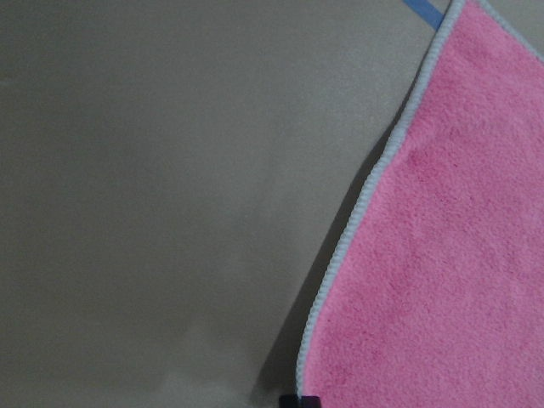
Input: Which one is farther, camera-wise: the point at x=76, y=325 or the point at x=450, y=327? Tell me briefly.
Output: It's the point at x=450, y=327.
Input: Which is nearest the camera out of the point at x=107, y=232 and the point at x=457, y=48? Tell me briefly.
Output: The point at x=107, y=232, I think.
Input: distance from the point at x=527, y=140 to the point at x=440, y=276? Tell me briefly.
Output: Looks like 0.096 metres.
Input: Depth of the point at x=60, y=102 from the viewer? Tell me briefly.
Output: Looks like 0.147 metres.
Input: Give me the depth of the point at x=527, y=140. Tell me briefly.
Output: Depth: 0.221 metres.
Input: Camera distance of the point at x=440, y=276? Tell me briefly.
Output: About 0.197 metres from the camera.
